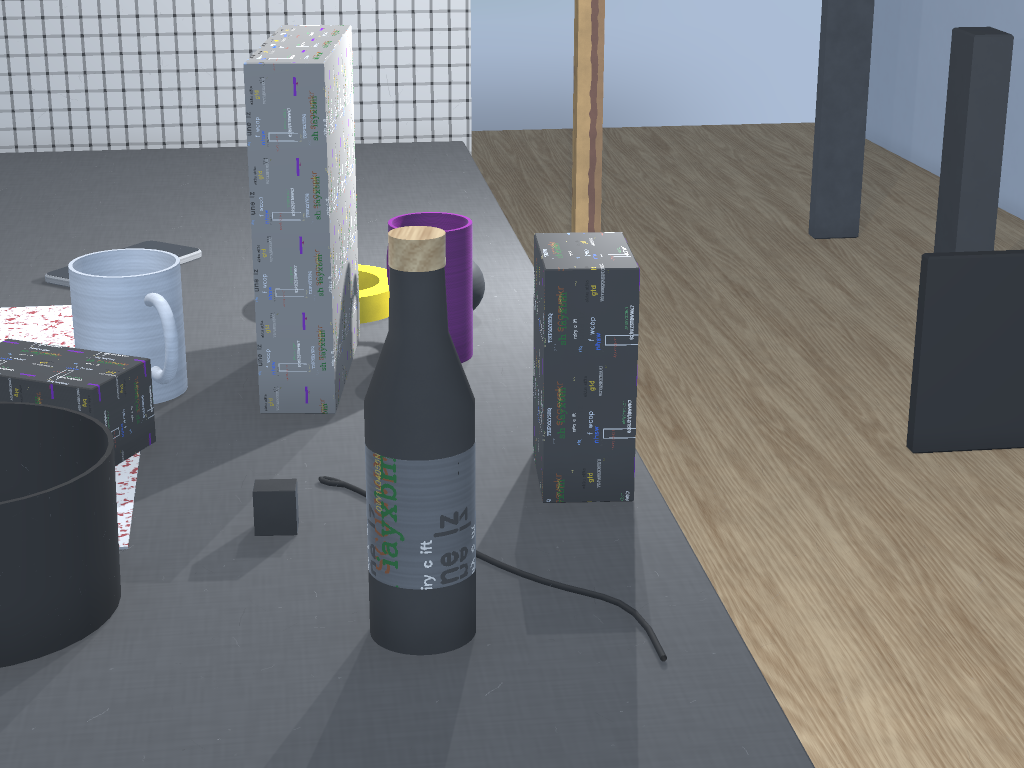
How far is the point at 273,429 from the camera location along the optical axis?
4.267 ft

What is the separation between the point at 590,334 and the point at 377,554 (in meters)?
0.245

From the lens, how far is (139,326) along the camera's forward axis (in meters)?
1.323

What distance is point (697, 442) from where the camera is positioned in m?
3.159

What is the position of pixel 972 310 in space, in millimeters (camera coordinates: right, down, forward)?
(790, -126, 3030)

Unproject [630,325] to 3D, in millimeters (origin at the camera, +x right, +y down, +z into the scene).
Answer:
(76, -38, 1133)

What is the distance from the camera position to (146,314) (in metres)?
1.322

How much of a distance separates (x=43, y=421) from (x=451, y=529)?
0.924ft

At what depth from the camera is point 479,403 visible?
1355 millimetres

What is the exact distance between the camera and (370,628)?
992 mm

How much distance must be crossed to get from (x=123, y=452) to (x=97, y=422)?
0.198m

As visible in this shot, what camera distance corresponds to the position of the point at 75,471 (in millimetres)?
1066

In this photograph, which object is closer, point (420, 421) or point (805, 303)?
point (420, 421)

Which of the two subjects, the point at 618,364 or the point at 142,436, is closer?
the point at 618,364

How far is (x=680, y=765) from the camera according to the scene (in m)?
0.864

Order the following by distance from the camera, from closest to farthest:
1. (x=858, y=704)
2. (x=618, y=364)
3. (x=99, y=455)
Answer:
(x=99, y=455)
(x=618, y=364)
(x=858, y=704)

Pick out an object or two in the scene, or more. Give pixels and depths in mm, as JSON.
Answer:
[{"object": "mug", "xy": [132, 311], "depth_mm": 1317}, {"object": "bottle", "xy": [420, 463], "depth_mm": 933}]
